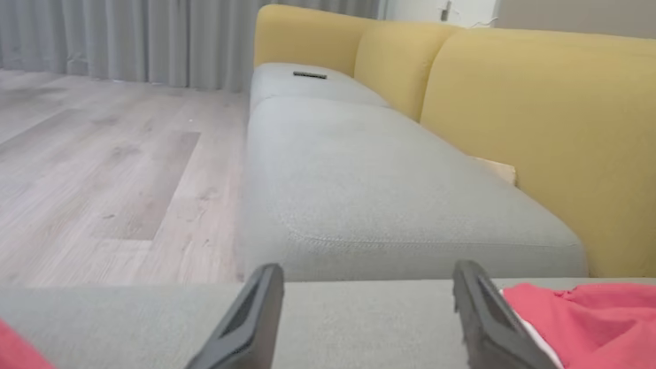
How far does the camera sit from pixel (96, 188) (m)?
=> 1.522 m
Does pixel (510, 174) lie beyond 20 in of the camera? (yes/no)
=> yes
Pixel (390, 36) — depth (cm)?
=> 212.4 cm
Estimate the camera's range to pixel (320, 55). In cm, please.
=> 284.2 cm
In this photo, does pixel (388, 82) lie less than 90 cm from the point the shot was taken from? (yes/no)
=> no
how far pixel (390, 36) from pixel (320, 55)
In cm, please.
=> 80.4 cm
